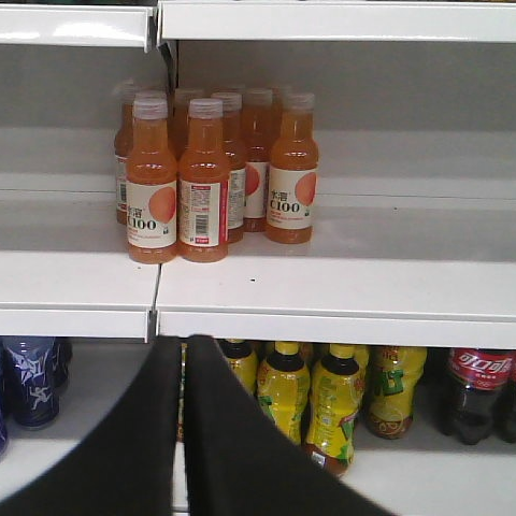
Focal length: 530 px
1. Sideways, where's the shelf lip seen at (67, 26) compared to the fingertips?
93mm left
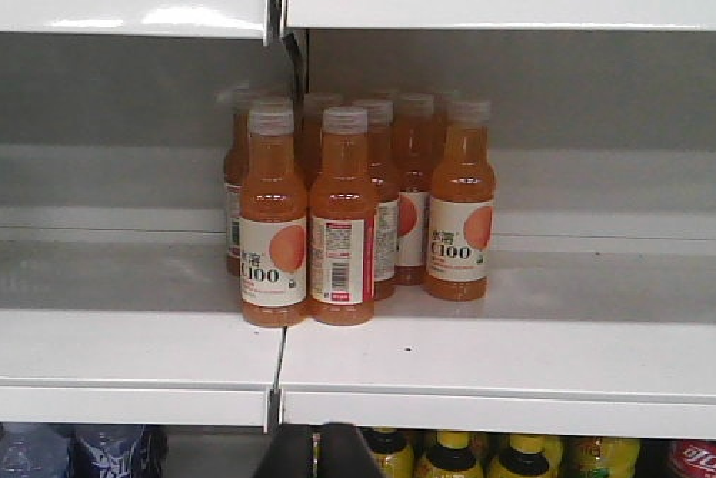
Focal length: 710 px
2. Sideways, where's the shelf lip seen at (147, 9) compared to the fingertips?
101mm left
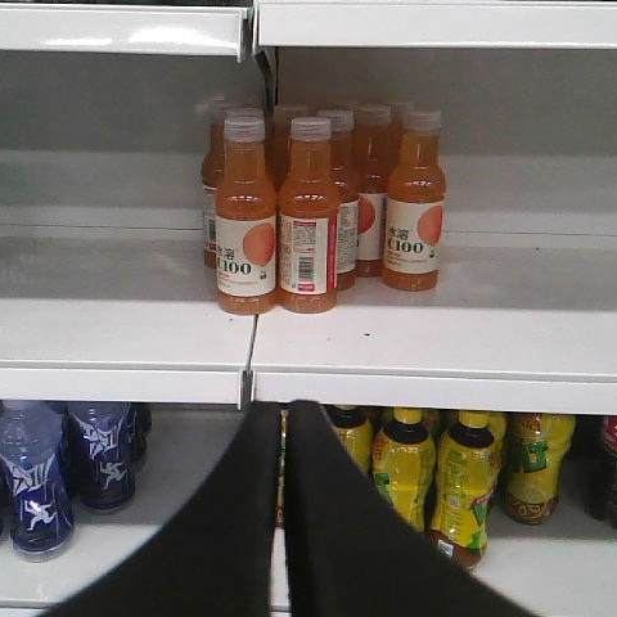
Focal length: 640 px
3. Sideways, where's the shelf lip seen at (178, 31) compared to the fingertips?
69mm left
